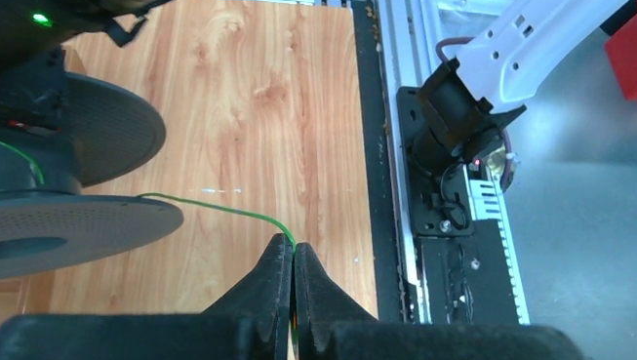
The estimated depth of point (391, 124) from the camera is 21.1 in.
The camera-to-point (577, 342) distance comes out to 17.7 in.
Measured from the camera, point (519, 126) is 22.4 in away.
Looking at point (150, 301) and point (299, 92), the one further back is point (299, 92).
